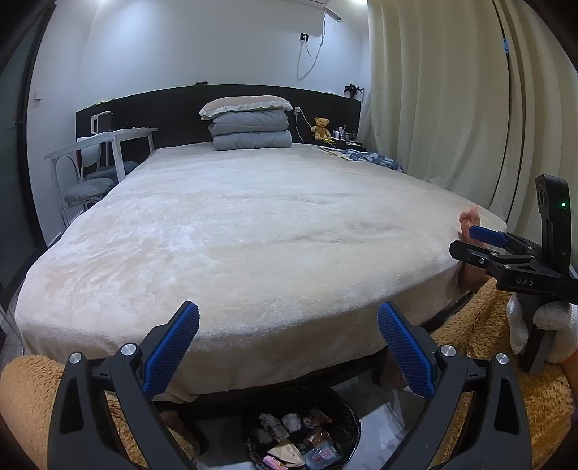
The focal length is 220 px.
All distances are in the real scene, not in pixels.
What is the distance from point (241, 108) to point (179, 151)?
1.813 feet

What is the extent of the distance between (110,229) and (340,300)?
445 mm

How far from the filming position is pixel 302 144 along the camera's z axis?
1.966m

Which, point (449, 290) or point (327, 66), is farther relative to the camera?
point (327, 66)

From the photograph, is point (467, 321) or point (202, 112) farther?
point (202, 112)

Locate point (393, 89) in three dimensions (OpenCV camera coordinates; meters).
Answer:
(0.938, -1.384, 1.526)

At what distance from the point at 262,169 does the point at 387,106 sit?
1.616 metres

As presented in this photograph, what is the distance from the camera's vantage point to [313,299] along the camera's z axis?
0.275m

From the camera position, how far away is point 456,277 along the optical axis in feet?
1.495

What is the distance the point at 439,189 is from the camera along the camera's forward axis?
2.932 feet

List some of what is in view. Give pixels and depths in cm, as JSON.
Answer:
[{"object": "bin", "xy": [346, 409], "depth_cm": 37.9}]

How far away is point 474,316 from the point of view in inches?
9.71

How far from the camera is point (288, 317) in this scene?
0.834 feet

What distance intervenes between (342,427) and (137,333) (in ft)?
1.595

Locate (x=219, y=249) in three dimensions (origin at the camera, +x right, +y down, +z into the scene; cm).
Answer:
(-10.8, 1.2, 32.6)

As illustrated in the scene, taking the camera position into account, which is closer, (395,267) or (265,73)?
(395,267)

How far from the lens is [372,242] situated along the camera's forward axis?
1.282ft

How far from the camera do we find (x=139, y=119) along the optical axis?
1.452 meters
